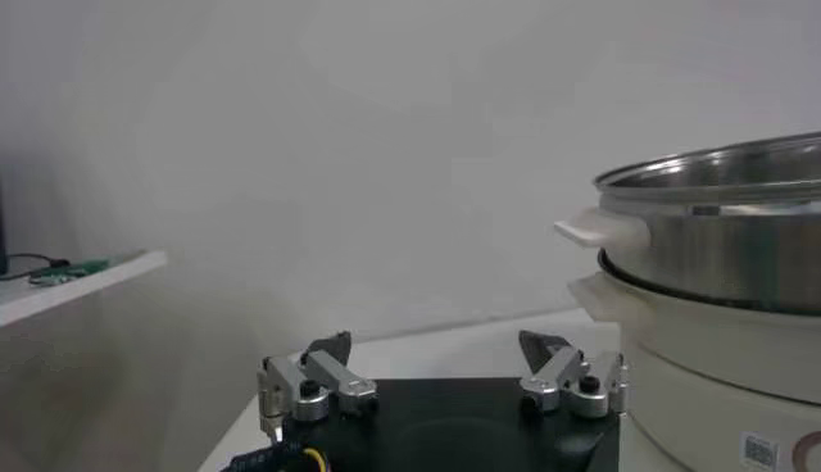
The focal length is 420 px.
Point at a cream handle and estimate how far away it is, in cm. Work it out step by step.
Location: (599, 228)
Edge pixels: (554, 225), (648, 231)
Span in pixels = sqrt((648 - 554)**2 + (231 - 225)**2) = 94 px
Actual span ~ 7.5 cm
Depth = focal length * actual span / span in pixels = 420 * 7.5 / 94 = 33.5 cm
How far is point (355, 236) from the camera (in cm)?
67.9
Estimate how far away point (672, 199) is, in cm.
26.9
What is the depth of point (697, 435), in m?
0.297
